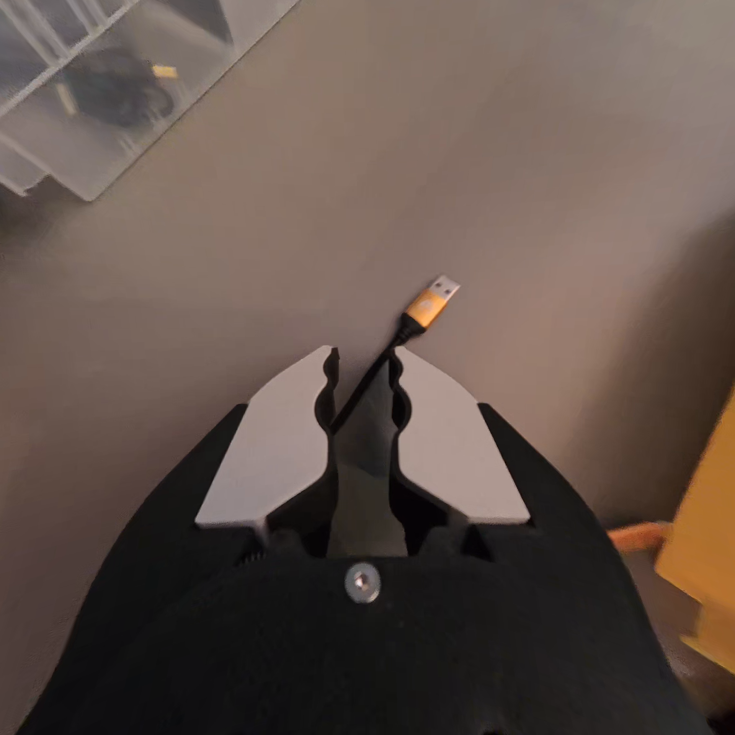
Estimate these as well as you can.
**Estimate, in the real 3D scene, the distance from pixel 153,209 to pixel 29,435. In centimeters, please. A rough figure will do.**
13 cm

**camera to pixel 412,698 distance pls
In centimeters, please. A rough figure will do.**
4 cm

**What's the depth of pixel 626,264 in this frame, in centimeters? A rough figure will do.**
17 cm

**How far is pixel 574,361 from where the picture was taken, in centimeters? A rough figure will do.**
16 cm

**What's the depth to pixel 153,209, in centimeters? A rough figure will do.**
18 cm

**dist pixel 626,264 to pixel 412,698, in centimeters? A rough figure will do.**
21 cm

